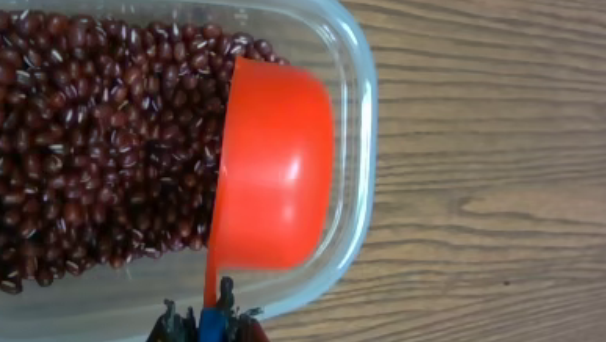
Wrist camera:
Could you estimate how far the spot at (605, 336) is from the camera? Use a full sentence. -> The spot at (605, 336) lies at roughly 45.7 cm from the camera.
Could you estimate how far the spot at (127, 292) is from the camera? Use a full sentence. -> The spot at (127, 292) lies at roughly 22.2 cm from the camera.
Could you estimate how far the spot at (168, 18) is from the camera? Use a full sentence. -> The spot at (168, 18) lies at roughly 18.1 cm from the camera.
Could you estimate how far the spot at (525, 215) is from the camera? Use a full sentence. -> The spot at (525, 215) lies at roughly 37.6 cm from the camera.
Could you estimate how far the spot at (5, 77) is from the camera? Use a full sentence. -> The spot at (5, 77) lies at roughly 14.3 cm from the camera.
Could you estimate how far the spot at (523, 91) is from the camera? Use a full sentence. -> The spot at (523, 91) lies at roughly 35.6 cm from the camera.
